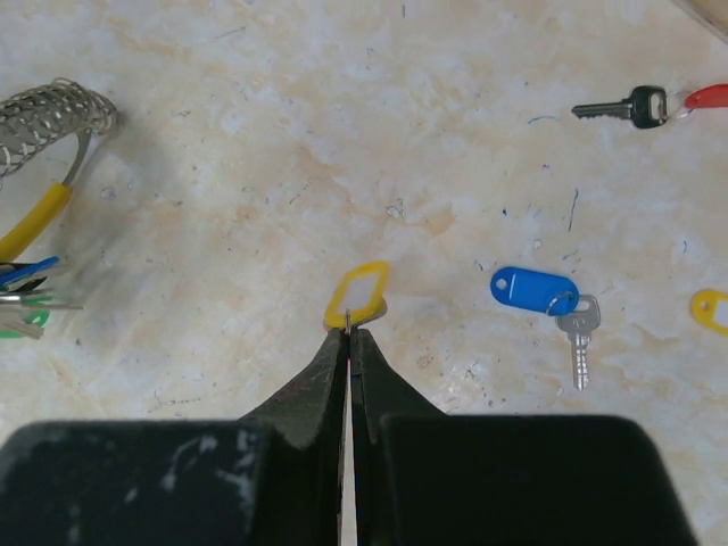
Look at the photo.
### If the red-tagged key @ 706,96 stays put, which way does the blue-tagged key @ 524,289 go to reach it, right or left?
Right

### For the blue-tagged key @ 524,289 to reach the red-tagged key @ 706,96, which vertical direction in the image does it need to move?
Up

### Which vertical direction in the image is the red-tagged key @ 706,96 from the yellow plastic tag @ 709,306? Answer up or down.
Up

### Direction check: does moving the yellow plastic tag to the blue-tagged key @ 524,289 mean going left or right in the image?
Left

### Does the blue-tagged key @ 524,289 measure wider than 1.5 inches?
No

